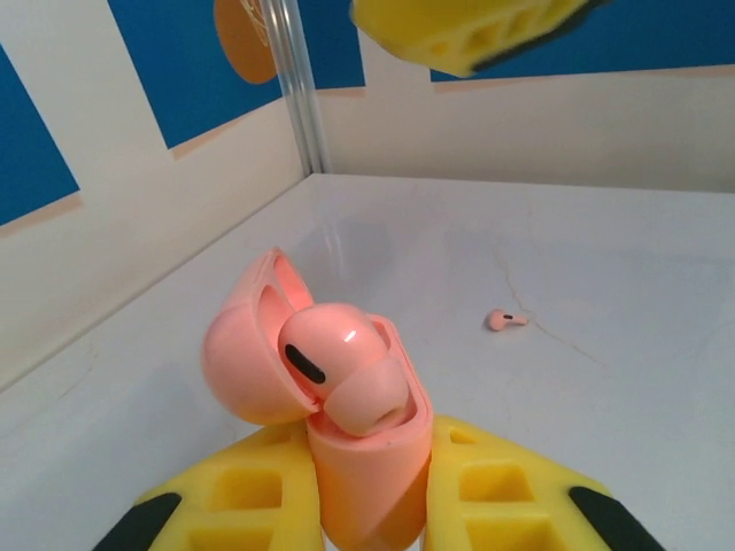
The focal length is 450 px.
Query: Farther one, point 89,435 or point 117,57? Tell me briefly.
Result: Of the pair point 89,435 and point 117,57, the one farther out is point 117,57.
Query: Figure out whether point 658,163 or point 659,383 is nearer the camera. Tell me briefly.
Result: Between point 659,383 and point 658,163, the lens is nearest to point 659,383.
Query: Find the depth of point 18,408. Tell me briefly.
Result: Along the camera's viewing axis, point 18,408 is 401 mm out.
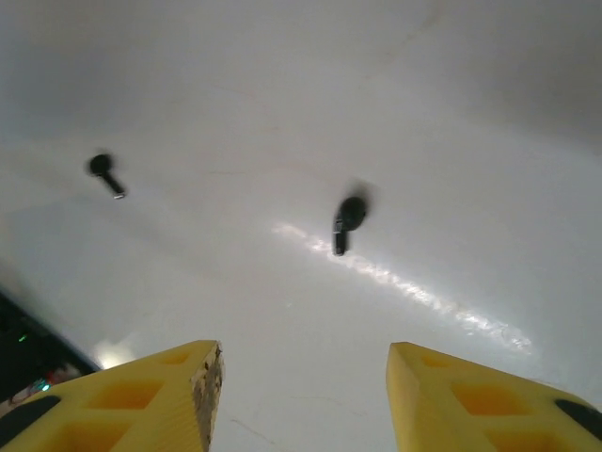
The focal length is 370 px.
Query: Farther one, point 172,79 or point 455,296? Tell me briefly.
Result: Of the pair point 172,79 and point 455,296, the one farther out is point 172,79.
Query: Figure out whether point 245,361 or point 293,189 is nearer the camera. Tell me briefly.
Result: Between point 293,189 and point 245,361, the lens is nearest to point 293,189.
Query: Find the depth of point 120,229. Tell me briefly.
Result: Along the camera's viewing axis, point 120,229 is 274 mm out.
